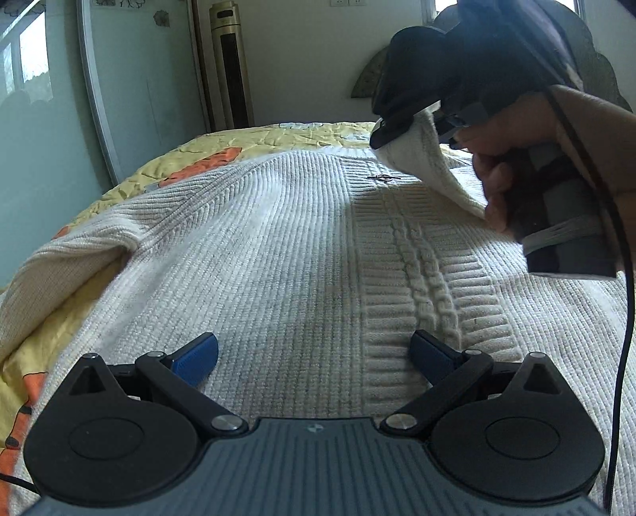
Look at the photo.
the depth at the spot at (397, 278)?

184 mm

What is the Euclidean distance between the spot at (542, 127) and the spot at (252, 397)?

178 mm

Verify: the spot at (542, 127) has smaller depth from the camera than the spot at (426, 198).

Yes

